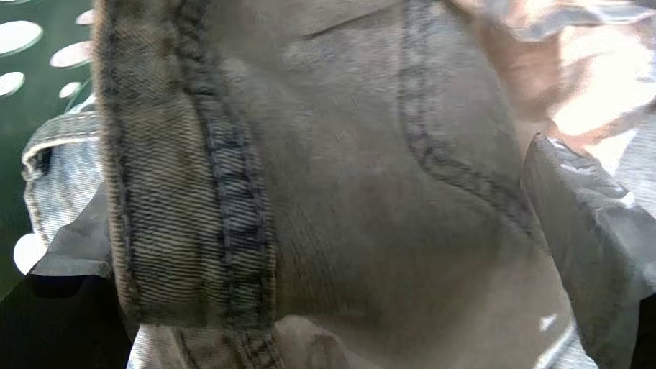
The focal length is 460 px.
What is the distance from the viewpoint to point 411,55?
0.131m

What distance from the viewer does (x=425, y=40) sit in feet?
0.434

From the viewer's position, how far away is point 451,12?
0.136 metres

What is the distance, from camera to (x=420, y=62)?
13.1 centimetres

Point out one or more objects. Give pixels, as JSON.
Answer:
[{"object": "denim garment", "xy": [356, 149]}]
